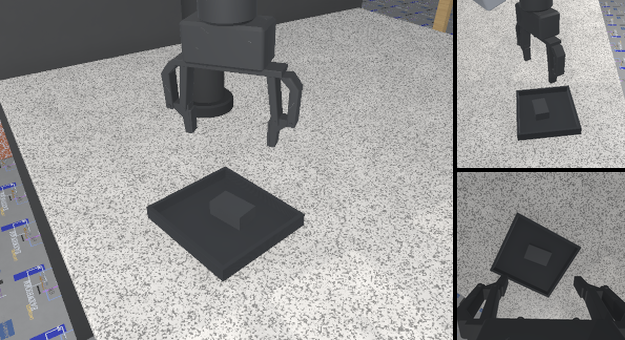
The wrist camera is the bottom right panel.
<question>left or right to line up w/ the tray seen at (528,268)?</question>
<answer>left</answer>
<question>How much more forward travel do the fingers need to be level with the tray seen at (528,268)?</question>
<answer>roughly 11 centimeters</answer>
